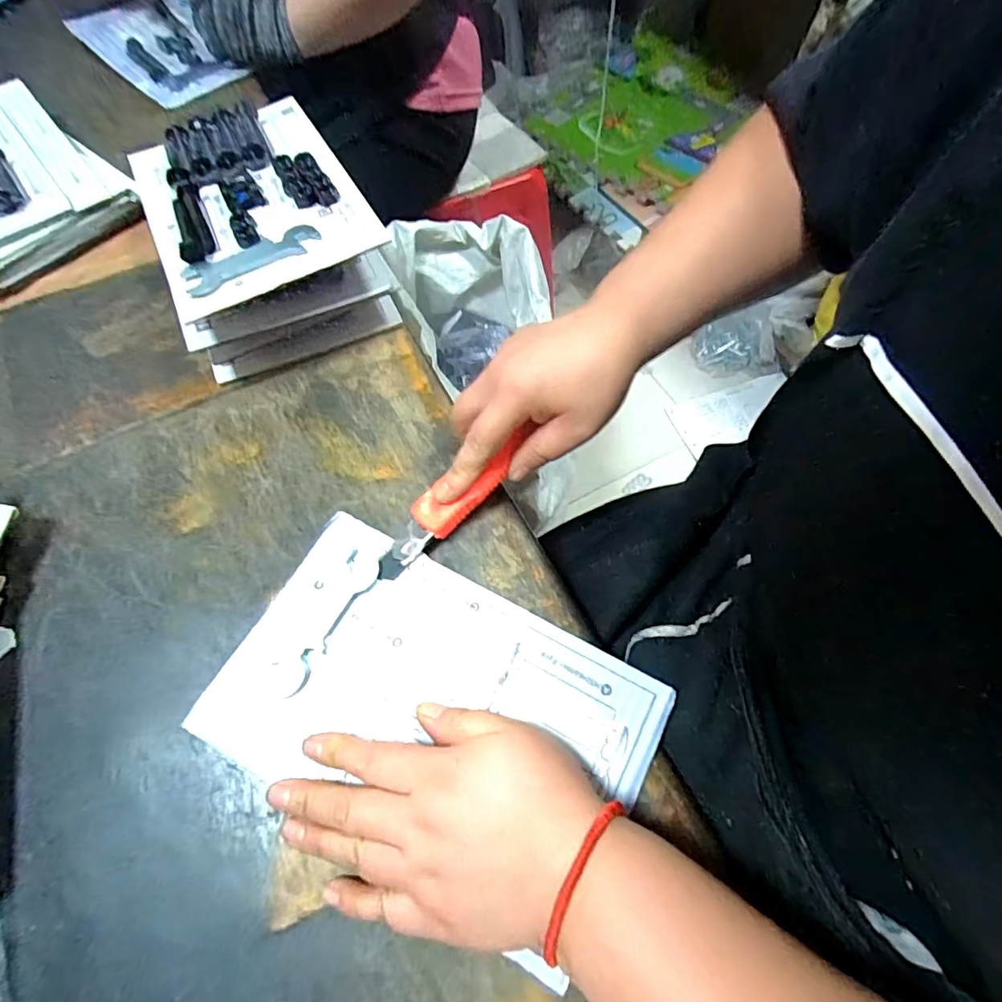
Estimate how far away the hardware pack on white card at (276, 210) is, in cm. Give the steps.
Endpoints: (152, 239), (341, 163)
Actual span ≈ 15.5 cm
Apparent span = √((341 - 152)² + (239 - 163)²) = 204 px
Focal length ≈ 510 px
Depth = focal length × actual span / apparent span = 510 × 15.5 / 204 = 38.8 cm
